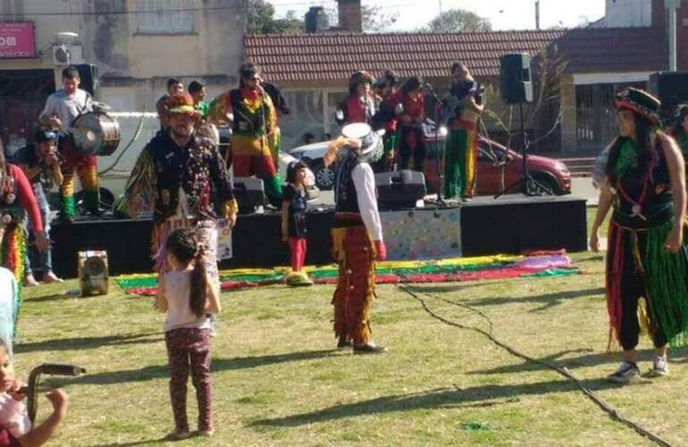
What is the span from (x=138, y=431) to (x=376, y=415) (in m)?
1.34

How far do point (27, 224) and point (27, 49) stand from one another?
23094mm

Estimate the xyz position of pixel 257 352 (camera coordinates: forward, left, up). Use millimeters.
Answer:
(9633, 632, -947)

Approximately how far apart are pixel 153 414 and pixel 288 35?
30.8 m

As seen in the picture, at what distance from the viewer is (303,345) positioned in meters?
9.86

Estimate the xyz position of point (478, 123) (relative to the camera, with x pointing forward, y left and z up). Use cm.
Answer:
(1606, -164, 122)

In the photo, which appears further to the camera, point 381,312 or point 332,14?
point 332,14

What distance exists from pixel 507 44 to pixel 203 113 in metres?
26.1

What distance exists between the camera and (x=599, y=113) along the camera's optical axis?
38.8 metres

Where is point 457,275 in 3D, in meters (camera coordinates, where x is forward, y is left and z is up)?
(13.39, -1.16, -0.53)

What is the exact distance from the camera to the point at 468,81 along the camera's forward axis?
611 inches

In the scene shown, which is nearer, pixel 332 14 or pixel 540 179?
pixel 540 179

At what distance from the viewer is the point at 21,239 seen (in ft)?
29.2

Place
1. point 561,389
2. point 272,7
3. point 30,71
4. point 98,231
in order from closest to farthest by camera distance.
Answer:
point 561,389 → point 98,231 → point 30,71 → point 272,7

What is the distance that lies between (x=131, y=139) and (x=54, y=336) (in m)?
11.5

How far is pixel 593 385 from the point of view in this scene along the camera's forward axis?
796 cm

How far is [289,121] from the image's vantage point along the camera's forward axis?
120ft

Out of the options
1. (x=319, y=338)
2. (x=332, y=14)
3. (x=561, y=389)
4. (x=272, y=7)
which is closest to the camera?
(x=561, y=389)

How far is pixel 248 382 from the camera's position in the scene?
857 cm

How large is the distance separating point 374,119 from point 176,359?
8.24m

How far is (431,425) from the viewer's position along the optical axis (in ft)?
23.5

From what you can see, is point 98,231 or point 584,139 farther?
point 584,139

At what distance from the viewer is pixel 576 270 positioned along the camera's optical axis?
526 inches
